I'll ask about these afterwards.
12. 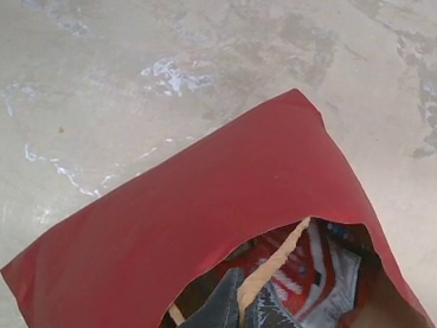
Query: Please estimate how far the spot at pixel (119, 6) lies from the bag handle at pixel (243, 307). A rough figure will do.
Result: ~48 cm
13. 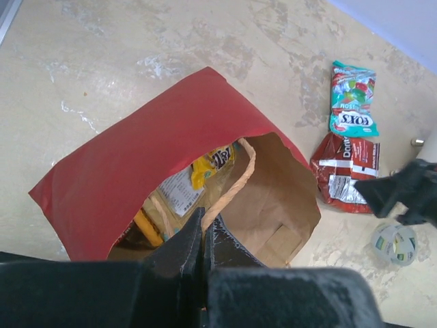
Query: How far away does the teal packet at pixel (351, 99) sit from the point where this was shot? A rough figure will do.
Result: ~60 cm
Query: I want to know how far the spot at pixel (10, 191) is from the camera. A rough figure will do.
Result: ~39 cm
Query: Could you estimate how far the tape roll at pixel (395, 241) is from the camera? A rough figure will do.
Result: ~61 cm
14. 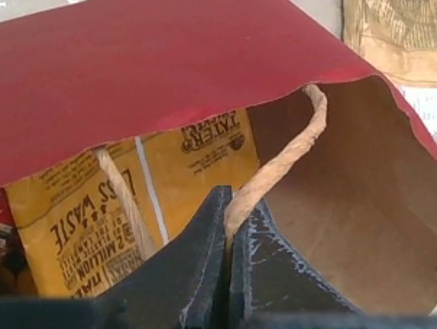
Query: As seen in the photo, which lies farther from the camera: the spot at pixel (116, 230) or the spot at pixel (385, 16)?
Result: the spot at pixel (385, 16)
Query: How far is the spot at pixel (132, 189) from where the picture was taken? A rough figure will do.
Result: ~34 cm
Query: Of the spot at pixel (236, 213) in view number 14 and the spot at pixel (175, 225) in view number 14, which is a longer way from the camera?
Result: the spot at pixel (175, 225) in view number 14
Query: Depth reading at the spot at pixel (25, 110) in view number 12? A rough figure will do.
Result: ~49 cm
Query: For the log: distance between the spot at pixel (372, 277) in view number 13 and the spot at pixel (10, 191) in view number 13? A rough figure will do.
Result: ~75 cm
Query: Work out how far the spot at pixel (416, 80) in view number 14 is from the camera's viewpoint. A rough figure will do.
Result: ~55 cm
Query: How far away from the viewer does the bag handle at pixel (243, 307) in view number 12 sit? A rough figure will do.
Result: ~11 cm
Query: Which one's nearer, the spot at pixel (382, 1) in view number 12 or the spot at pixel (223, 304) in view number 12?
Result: the spot at pixel (223, 304) in view number 12
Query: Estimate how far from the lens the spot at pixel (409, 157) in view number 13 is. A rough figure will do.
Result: ~70 cm
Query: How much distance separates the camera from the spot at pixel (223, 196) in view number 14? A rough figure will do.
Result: ~14 cm
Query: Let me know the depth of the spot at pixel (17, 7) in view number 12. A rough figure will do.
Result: ~51 cm
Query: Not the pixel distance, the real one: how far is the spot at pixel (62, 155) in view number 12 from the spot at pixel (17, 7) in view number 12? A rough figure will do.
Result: ~16 cm
